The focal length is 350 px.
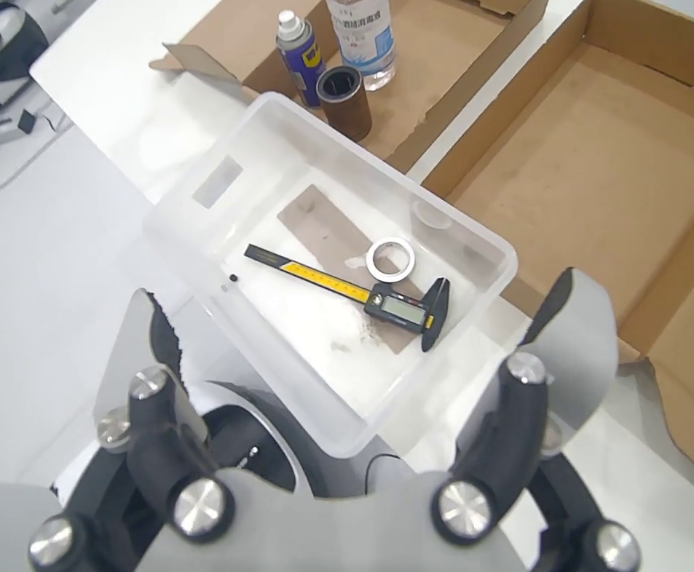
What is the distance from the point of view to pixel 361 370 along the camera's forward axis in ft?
1.147

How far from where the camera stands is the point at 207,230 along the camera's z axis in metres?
0.406

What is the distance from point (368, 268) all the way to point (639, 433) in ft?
0.891

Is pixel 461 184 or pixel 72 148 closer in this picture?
pixel 461 184

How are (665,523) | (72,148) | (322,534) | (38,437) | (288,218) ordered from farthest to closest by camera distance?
(72,148), (38,437), (288,218), (665,523), (322,534)

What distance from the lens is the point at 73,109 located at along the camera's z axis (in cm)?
57.4

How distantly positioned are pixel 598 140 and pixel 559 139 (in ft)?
0.123

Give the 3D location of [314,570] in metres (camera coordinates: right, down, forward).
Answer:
(-0.005, 0.043, 0.052)

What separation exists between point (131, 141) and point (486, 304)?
56.1cm

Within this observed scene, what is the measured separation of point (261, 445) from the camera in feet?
2.746

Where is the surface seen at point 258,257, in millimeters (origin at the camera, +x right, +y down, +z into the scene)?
(-101, -32, 400)

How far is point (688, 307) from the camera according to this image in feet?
0.801

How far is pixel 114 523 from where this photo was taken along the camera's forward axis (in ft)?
0.238

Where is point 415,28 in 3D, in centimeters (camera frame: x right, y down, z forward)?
(9.3, -34.6, 44.8)

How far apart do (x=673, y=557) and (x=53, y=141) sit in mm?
2486

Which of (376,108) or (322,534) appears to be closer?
(322,534)

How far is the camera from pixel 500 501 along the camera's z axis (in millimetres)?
64

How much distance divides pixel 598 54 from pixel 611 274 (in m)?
0.266

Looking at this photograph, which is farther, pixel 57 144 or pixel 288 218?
pixel 57 144

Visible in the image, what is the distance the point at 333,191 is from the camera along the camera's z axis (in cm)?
40.9

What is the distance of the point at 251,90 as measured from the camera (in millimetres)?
397

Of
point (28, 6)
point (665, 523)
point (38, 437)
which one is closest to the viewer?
point (665, 523)

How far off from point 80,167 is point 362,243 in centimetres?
185.2
